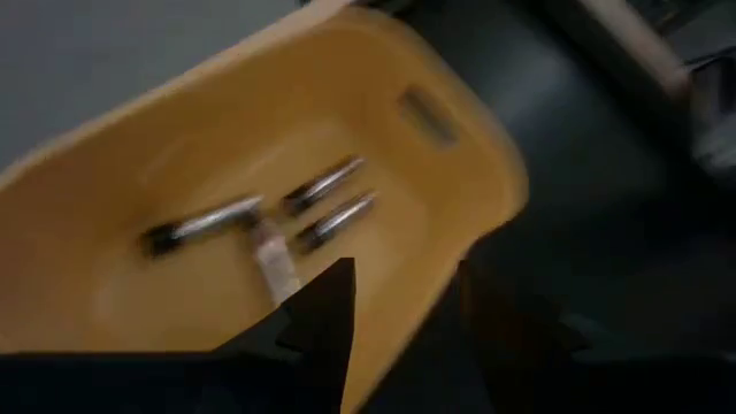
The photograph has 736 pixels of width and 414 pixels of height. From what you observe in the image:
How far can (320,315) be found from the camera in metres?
0.070

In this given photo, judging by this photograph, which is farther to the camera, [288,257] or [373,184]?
[373,184]

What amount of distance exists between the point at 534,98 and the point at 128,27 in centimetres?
27.8

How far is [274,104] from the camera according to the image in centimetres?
15.6

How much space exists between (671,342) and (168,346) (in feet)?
1.060

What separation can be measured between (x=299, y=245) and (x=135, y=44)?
11.8 centimetres

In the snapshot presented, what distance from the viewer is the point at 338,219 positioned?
17.5 centimetres

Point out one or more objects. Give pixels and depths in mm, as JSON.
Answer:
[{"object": "yellow tray", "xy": [230, 150], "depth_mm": 154}]

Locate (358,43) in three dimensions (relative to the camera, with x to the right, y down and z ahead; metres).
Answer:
(-0.005, -0.073, 0.162)

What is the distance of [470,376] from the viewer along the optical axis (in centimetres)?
18.6

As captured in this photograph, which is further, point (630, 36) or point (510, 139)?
point (630, 36)

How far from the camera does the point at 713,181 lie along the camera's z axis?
36.6cm

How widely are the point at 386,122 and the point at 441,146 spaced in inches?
1.21

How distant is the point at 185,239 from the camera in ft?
0.474

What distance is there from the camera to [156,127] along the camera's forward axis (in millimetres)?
111

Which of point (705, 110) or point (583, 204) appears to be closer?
point (583, 204)

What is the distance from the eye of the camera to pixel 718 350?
288mm

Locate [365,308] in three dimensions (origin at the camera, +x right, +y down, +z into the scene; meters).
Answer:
(-0.002, 0.042, 0.161)
